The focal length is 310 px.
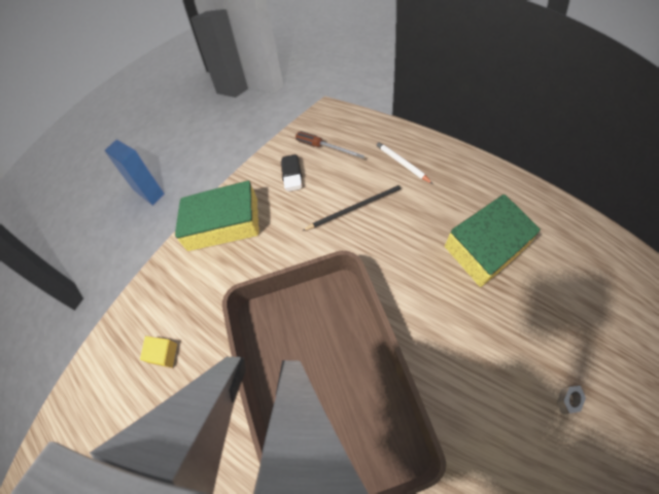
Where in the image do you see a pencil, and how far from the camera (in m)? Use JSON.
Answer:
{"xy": [353, 207], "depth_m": 0.340}

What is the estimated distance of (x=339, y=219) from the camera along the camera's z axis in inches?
13.39

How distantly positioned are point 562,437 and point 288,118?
1.891 m

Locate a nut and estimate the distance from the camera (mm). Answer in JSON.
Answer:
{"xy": [577, 399], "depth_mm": 199}

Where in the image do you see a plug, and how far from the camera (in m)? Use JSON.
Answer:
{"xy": [291, 172], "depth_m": 0.370}

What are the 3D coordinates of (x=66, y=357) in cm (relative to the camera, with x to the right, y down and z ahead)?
(-128.1, 53.9, 102.5)

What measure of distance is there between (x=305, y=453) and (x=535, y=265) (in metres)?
0.325

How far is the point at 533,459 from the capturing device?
18.4cm

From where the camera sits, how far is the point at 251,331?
0.905 feet

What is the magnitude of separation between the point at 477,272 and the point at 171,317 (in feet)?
1.045

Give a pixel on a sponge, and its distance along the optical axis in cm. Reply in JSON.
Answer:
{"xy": [217, 216], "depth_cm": 31.5}

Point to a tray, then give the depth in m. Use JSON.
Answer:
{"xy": [338, 366], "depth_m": 0.253}

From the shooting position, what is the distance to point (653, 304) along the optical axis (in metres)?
0.233

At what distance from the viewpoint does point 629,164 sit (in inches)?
17.11

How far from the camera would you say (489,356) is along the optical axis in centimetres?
24.4

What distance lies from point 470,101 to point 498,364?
629mm

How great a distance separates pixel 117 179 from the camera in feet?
5.410

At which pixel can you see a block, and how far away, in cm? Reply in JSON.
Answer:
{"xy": [159, 351], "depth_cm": 25.4}

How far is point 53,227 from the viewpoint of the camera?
1.506m

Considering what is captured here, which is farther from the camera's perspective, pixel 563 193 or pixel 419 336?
pixel 563 193

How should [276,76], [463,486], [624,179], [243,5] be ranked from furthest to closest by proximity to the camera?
[276,76] → [243,5] → [624,179] → [463,486]

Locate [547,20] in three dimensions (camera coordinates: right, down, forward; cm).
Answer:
(41.7, -43.5, 36.1)

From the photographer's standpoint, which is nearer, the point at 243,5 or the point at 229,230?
the point at 229,230
